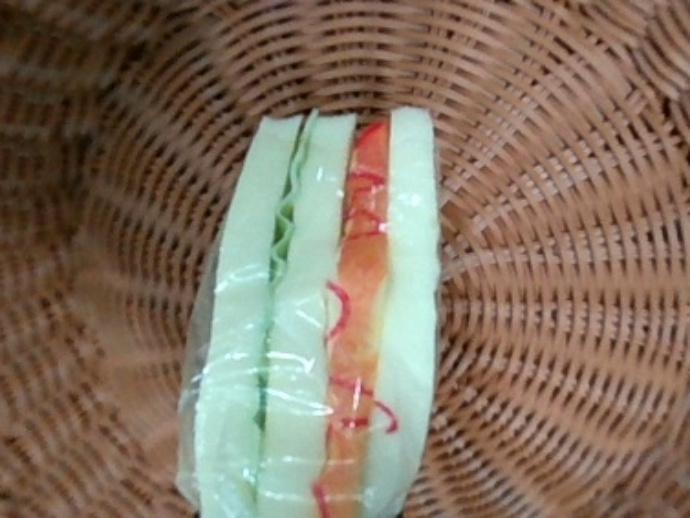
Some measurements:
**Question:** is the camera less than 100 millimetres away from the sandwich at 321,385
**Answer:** no

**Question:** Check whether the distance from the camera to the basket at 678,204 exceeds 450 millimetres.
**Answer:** no

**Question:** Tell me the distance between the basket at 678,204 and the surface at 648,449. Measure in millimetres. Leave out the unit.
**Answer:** 83

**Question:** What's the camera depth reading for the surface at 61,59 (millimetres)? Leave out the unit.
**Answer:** 224

